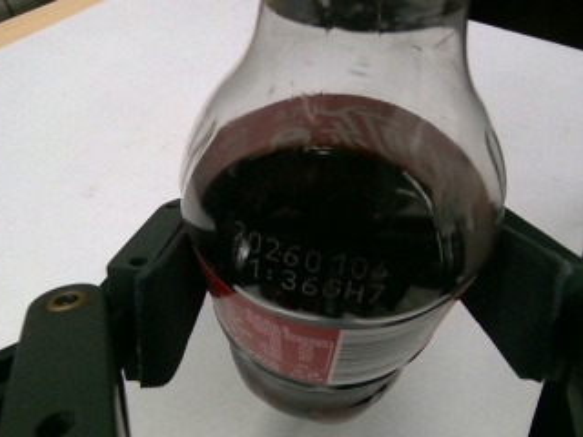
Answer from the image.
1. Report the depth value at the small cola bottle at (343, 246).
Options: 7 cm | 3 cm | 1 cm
7 cm
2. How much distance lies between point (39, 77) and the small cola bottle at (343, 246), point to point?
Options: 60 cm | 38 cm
38 cm
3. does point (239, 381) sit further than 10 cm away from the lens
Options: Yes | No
Yes
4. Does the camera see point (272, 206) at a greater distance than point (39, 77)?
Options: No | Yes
No
